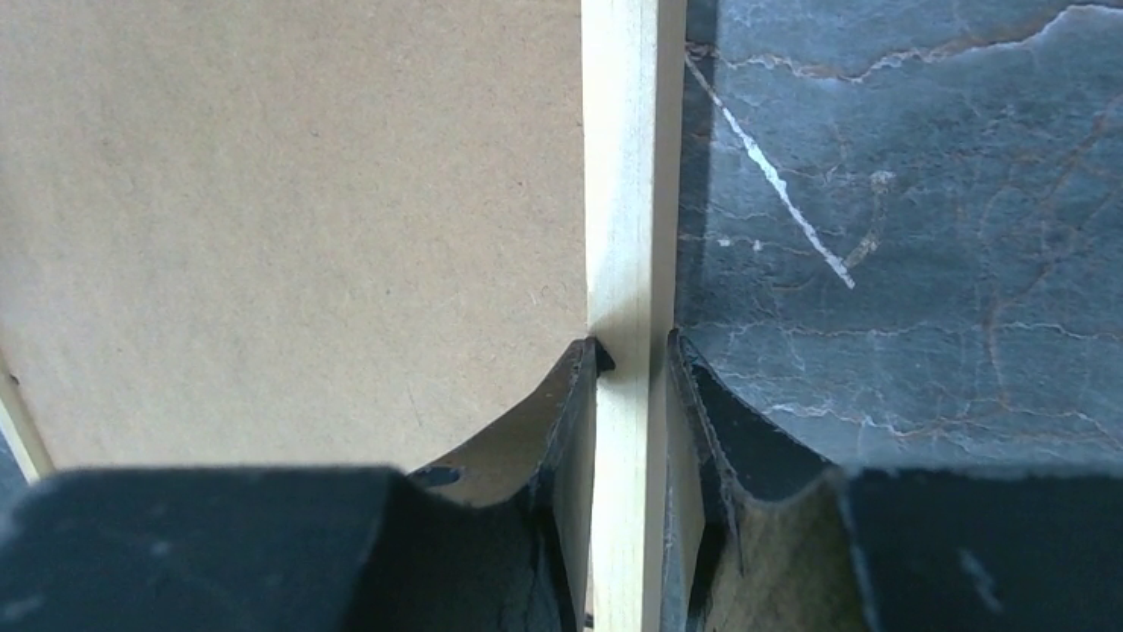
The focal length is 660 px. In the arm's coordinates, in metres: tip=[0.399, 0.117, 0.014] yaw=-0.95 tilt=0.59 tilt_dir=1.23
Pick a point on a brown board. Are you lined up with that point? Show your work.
Brown board: pixel (292, 227)
Going straight down, the gripper lands at: (639, 341)
Offset right in the image ≈ -0.114 m
Offset up in the image ≈ 0.011 m
Image right, in the arm's axes = (cos(yaw), sin(yaw)) = (cos(-0.95), sin(-0.95)) = (0.582, -0.813)
Image up, in the arm's axes = (-sin(yaw), cos(yaw)) = (0.813, 0.582)
Move = offset right × image right + offset up × image up = -0.114 × (0.582, -0.813) + 0.011 × (0.813, 0.582) = (-0.057, 0.099) m
Goal = tip + move = (0.399, 0.117) + (-0.057, 0.099) = (0.342, 0.216) m
Distance to move = √((-0.057)² + 0.099²) = 0.114 m
Lined up (within 0.02 m)? 0.114 ≥ 0.02, so no
